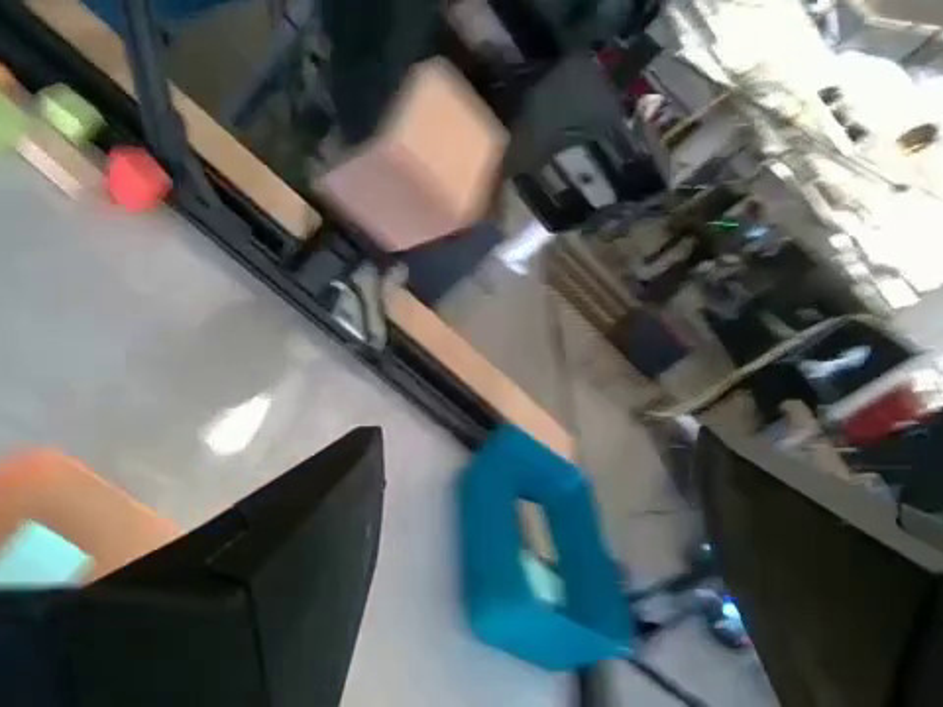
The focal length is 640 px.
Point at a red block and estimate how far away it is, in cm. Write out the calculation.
Location: (138, 179)
Opposite edges: (138, 148), (138, 211)
Apparent span = 211 - 148 = 63 px
Actual span ≈ 4.8 cm
Depth = focal length · actual span / apparent span = 640 · 4.8 / 63 = 48.8 cm
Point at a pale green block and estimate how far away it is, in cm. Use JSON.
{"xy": [67, 110], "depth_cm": 46.2}
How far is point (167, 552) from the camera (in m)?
0.06
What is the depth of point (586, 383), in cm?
366.8
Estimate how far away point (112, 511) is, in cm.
26.9
